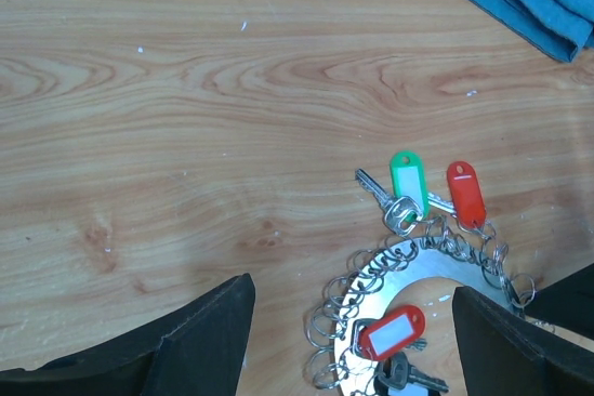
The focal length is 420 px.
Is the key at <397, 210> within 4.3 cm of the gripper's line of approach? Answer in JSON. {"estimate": false}
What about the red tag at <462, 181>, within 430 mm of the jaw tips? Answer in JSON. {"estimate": true}
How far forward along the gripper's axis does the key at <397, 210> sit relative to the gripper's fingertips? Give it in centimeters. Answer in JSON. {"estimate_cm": 11.1}
